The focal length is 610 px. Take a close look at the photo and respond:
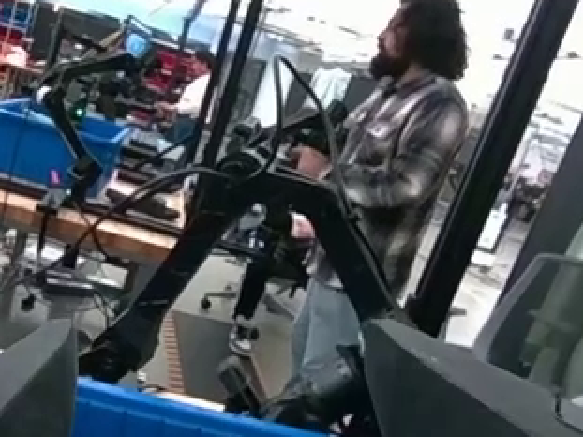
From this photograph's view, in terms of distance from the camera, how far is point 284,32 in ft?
16.98

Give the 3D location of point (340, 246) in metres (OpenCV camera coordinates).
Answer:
(0.049, 0.031, 0.676)

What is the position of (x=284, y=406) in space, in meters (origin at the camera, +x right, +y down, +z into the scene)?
(-0.010, 0.214, 0.694)

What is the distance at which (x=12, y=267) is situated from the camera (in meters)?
2.58

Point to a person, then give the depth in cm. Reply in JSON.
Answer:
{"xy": [402, 150], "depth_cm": 171.5}

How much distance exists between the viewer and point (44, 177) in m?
1.84

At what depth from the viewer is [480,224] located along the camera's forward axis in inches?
28.87

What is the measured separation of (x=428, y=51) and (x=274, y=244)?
758 millimetres

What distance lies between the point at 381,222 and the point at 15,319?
5.167ft

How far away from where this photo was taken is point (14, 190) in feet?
5.71

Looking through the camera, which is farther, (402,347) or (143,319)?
(143,319)

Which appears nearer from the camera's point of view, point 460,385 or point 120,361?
point 460,385

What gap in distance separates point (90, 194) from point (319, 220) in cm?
132.4

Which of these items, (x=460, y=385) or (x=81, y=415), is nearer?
(x=460, y=385)

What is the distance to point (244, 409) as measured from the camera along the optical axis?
72.9 cm

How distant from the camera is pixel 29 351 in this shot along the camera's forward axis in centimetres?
8.4

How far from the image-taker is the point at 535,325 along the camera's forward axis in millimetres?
2320

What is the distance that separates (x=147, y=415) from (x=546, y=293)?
207.5 centimetres
